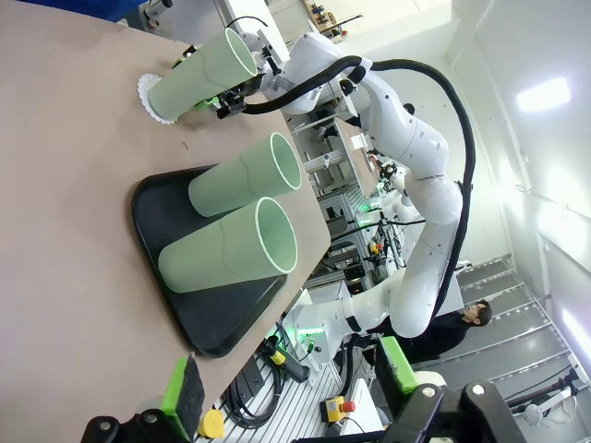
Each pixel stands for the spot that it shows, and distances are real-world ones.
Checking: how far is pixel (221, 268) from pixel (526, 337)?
About 4227mm

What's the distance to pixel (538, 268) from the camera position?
About 3494mm

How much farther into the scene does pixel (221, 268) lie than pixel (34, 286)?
About 113mm

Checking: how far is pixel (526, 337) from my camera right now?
About 3186mm

